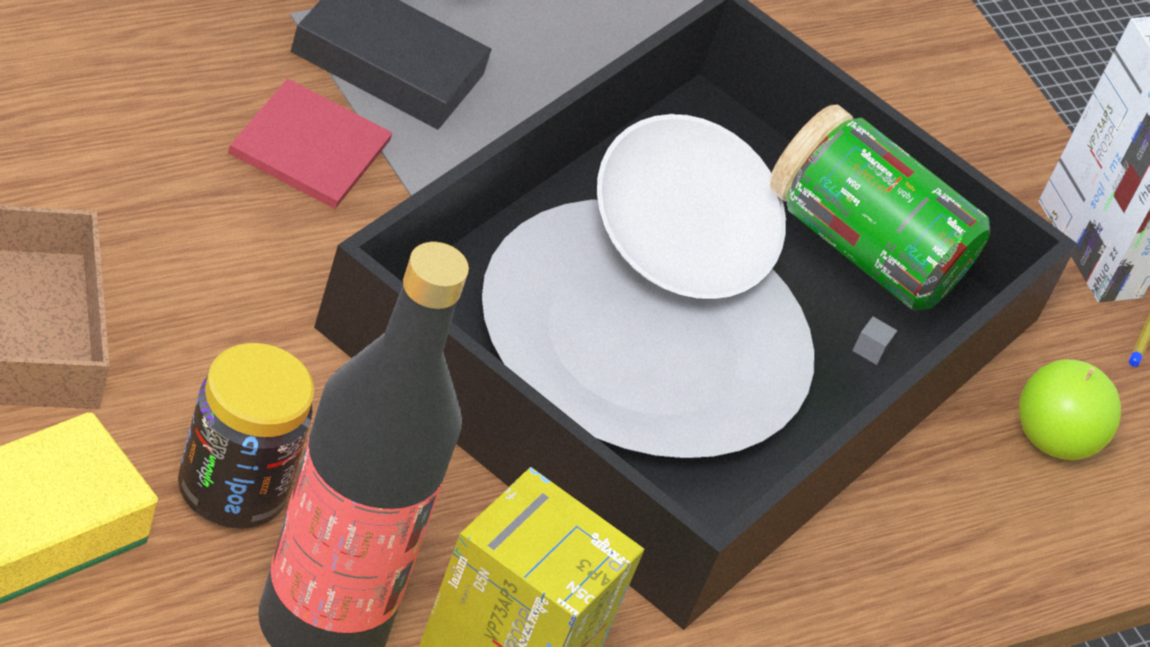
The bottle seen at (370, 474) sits 5.5ft from the camera.
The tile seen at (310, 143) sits 6.8ft from the camera.
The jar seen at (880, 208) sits 6.7ft from the camera.
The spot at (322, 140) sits 6.8ft from the camera.
